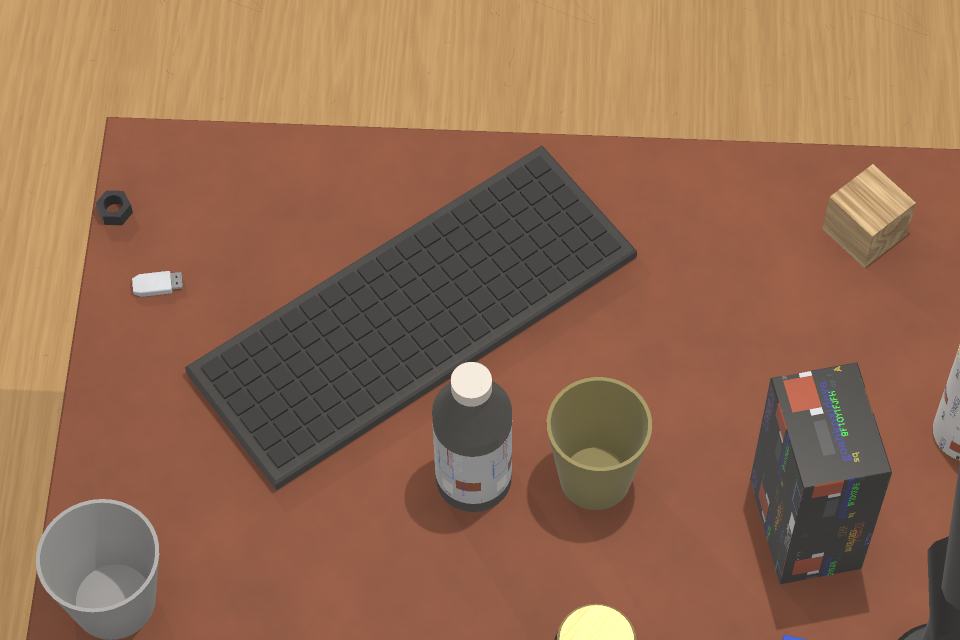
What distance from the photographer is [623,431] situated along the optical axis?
1.876 meters

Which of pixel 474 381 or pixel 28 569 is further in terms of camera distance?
pixel 28 569

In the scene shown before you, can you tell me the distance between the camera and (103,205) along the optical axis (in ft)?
6.611

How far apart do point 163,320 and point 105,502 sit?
0.731 ft

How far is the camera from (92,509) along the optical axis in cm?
180.4

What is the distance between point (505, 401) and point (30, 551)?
90.7cm

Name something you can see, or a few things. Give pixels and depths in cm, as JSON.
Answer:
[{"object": "block", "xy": [868, 215], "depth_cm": 195.9}, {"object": "box", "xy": [819, 472], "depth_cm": 171.2}]

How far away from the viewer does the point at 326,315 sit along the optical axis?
1.955 metres

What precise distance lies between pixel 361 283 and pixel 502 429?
238 millimetres

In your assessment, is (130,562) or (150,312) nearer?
(130,562)

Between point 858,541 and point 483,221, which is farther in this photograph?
point 483,221

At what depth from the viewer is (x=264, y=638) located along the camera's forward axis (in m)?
1.836

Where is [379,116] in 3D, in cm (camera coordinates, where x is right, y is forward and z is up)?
(-11.7, 280.5, 23.6)

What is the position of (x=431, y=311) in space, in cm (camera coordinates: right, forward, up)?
(-3.9, 195.6, 0.7)

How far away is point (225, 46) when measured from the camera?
112.46 inches

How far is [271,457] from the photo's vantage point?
189.3 cm

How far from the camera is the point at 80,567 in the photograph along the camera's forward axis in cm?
184.5

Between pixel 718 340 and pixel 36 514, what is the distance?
0.912 meters
